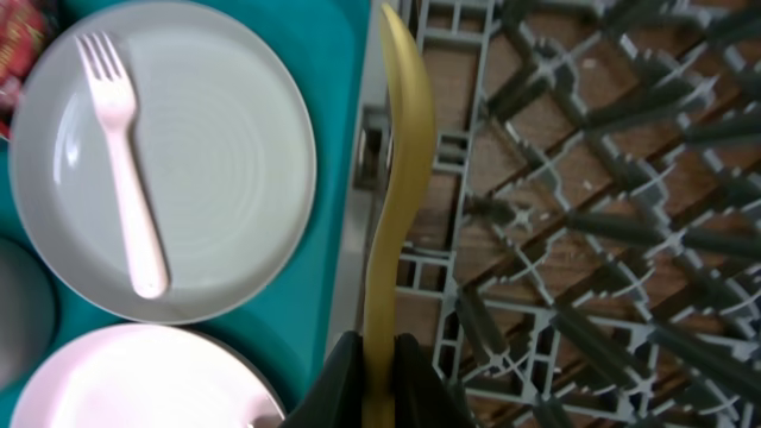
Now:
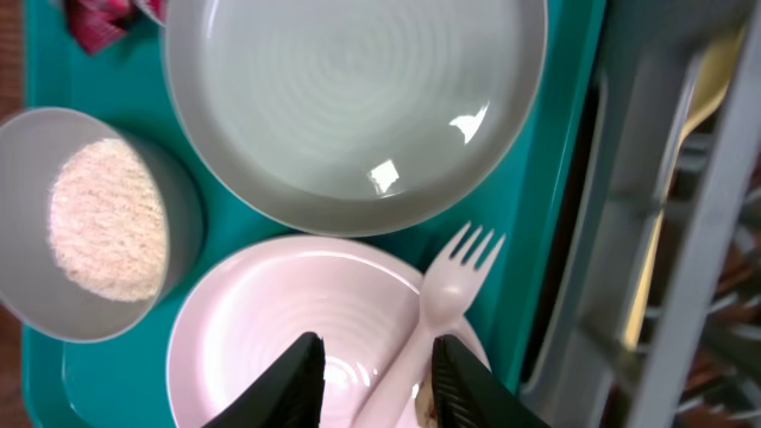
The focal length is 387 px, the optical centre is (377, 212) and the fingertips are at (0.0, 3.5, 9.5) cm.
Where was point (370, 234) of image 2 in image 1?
[198, 320]
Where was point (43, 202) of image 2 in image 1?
out of view
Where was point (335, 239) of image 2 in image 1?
[162, 327]
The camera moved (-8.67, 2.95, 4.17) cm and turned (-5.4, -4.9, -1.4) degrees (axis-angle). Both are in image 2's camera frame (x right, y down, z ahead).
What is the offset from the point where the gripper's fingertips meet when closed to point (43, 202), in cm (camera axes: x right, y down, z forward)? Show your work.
Same point in image 1: out of view, so can't triangulate
Depth ≈ 23.0 cm
Right of the camera ≈ -20.1 cm
Down from the camera ≈ -0.6 cm
Offset = (right, down, depth) - fingertips = (-20.1, -0.6, 23.0) - (0.0, 3.5, 9.5) = (-20.1, -4.1, 13.5) cm
Between the fingers? no
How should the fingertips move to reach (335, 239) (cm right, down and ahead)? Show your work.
Same point in image 1: (162, 327)
Lens distortion: small
Without the rotation = (162, 327) rotated by (5.4, 4.9, 1.4) degrees = (205, 280)
Parallax in x = 205 - 335 = -130 px
Pixels from centre = 205 - 377 = -172 px
Depth = (focal length × move right - pixels from centre × move ahead) / parallax = (387 × (-8.67) - (-172) × 4.17) / (-130) = (-3355.29 - (-717.24)) / (-130) = -2638.05 / (-130) = 20.3 cm
Right of the camera = (x - centre x) × depth / focal length = (335 - 377) × 20.3 / 387 = -2.2 cm
Down from the camera = (y - centre y) × depth / focal length = (239 - 212) × 20.3 / 387 = 1.4 cm
Offset = (right, down, depth) - fingertips = (-2.2, 1.4, 20.3) - (0.0, 3.5, 9.5) = (-2.2, -2.1, 10.8) cm
Between the fingers? no
